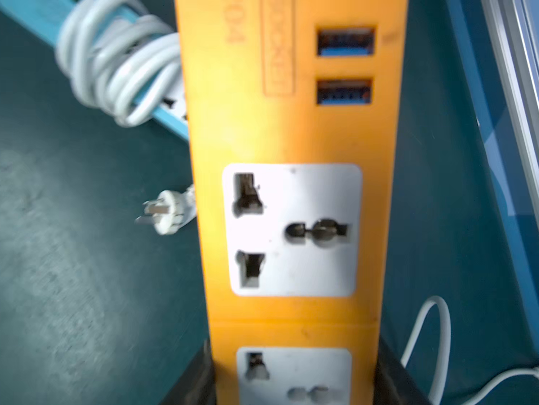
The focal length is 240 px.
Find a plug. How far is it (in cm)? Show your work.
Pixel: (170, 212)
Edges: (162, 191), (170, 234)
Size in pixels = sqrt((170 - 162)^2 + (234 - 191)^2) = 44 px
Actual size: about 3.6 cm
Depth = focal length * actual size / size in pixels = 240 * 3.6 / 44 = 19.6 cm
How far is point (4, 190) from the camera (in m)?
0.189
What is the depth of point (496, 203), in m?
0.390
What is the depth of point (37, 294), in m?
0.194
